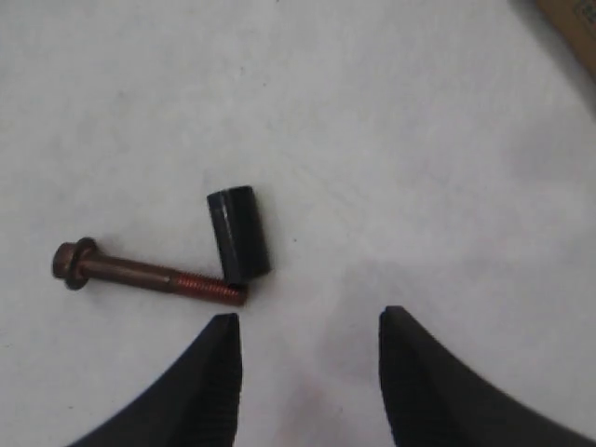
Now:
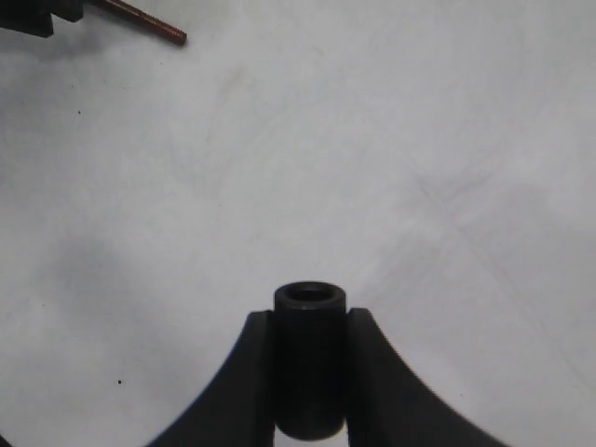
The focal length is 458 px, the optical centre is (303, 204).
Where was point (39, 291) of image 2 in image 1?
out of view
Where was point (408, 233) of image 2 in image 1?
out of view
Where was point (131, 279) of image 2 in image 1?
out of view
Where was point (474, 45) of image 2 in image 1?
out of view
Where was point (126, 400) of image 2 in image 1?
out of view
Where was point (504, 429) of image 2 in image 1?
out of view
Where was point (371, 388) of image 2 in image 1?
on the gripper
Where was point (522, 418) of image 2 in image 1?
out of view
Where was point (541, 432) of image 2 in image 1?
out of view
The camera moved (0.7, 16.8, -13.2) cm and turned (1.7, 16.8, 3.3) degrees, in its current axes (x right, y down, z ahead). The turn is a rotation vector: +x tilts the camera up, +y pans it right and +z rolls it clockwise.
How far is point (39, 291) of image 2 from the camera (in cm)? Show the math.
Same point in image 1: out of view, so can't triangulate
Estimated depth ≈ 27.9 cm
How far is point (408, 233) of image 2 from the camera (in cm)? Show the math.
Same point in image 1: out of view, so can't triangulate
Estimated depth ≈ 32.3 cm
